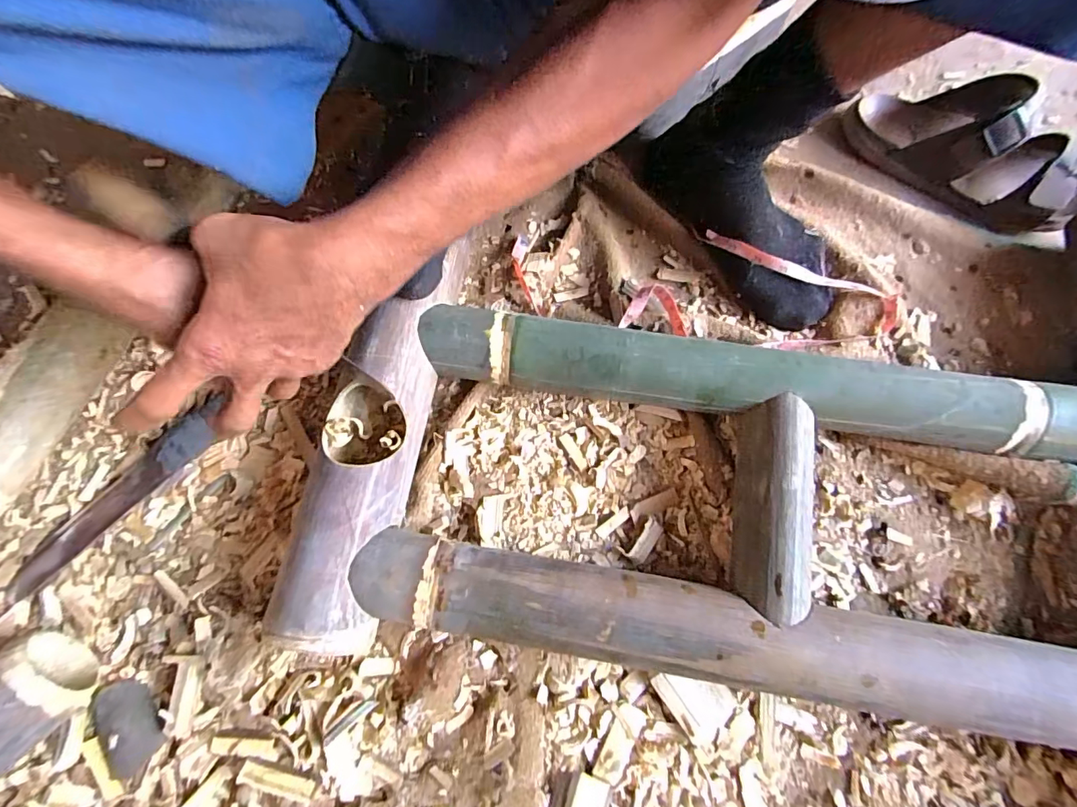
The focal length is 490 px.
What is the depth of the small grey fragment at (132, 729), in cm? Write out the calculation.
Edge pixels: (109, 683), (139, 772)
Real size ≈ 7.3 cm
Size in pixels = √((139 − 109)² + (772 − 683)²) = 94 px
Distance from the camera = focal length × real size ÷ size in pixels = 490 × 7.3 ÷ 94 = 38.1 cm
